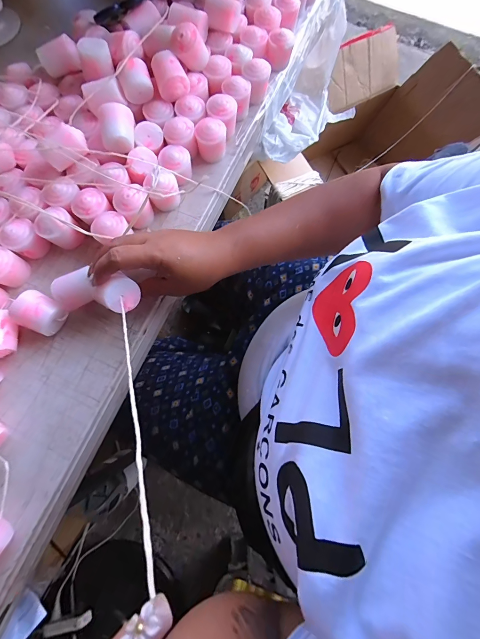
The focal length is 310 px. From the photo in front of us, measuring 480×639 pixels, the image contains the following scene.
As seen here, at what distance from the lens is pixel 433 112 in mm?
721

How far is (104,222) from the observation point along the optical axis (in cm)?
31.7

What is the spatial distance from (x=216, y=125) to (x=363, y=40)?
58.9cm

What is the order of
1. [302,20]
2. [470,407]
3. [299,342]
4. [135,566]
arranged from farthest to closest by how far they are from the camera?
[135,566]
[302,20]
[299,342]
[470,407]

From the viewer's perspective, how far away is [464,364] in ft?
0.509

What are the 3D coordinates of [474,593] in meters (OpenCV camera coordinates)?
(0.097, 0.111, 0.146)

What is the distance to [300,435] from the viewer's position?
21.7 cm

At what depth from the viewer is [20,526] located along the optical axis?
1.037ft

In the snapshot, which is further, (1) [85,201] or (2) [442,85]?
(2) [442,85]

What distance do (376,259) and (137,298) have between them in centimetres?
24.9

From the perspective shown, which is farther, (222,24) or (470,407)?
(222,24)

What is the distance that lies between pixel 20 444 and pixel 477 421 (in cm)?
37.3

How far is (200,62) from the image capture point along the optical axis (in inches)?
13.42

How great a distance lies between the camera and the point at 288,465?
0.219m

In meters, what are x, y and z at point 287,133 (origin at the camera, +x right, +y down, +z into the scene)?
(0.080, -0.318, 0.478)

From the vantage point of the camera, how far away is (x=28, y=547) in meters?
0.319

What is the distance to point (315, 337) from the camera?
0.805 ft

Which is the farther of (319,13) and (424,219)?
(319,13)

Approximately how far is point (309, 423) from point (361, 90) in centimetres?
82.2

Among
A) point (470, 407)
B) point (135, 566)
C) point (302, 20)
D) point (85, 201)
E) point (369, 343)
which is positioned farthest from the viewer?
point (135, 566)

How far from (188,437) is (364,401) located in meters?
0.326

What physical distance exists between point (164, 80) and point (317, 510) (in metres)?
0.428

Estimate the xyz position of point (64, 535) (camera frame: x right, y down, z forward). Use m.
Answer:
(-0.457, 0.548, 0.906)
